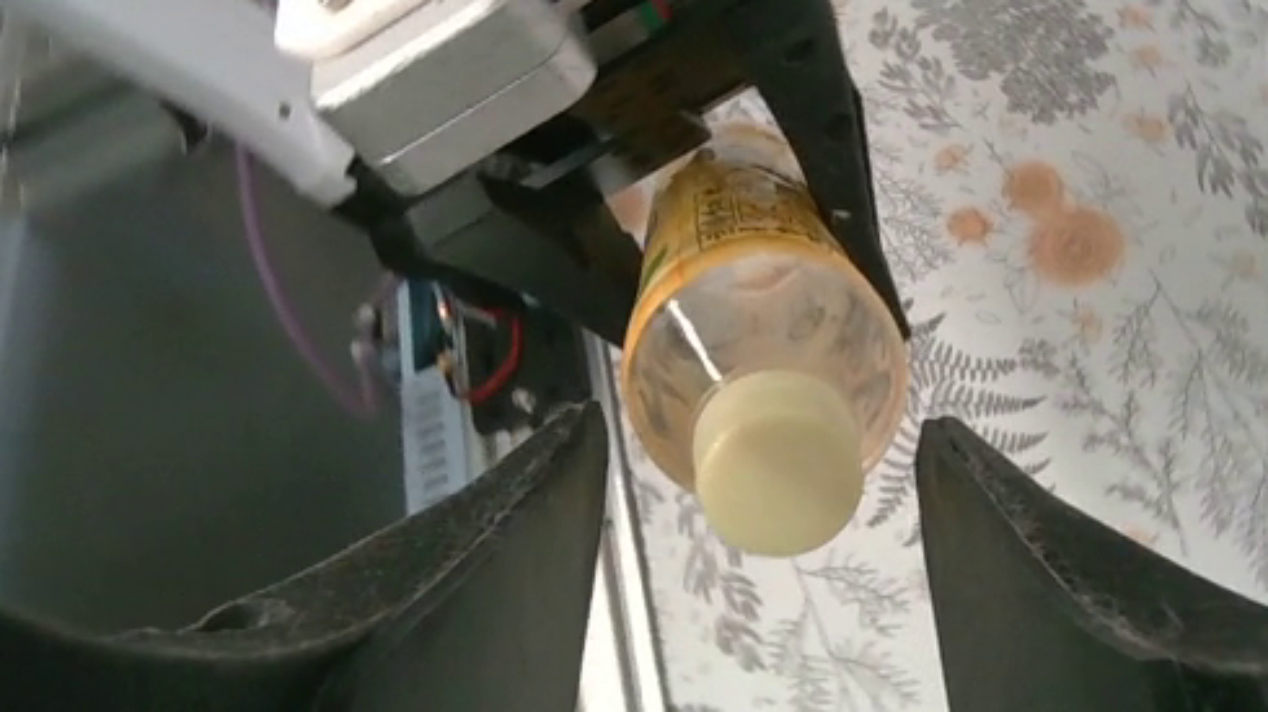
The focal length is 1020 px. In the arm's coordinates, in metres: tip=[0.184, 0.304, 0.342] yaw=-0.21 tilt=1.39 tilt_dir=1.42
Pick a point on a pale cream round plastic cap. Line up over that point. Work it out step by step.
Pale cream round plastic cap: at (772, 464)
Going straight down, the gripper lands at: (815, 498)
Error right in the image: about -0.006 m
Error up in the image: about 0.005 m
Image right, in the arm's axes = (cos(yaw), sin(yaw)) = (cos(-0.21), sin(-0.21)) = (0.978, -0.208)
Image up, in the arm's axes = (-sin(yaw), cos(yaw)) = (0.208, 0.978)
Move = error right * image right + error up * image up = -0.006 * (0.978, -0.208) + 0.005 * (0.208, 0.978) = (-0.005, 0.006) m
New position = tip + move = (0.184, 0.304) + (-0.005, 0.006) = (0.179, 0.310) m
Distance to move = sqrt((-0.005)^2 + 0.006^2) = 0.008 m
Already lined up (within 0.02 m)? 0.008 < 0.02, so yes
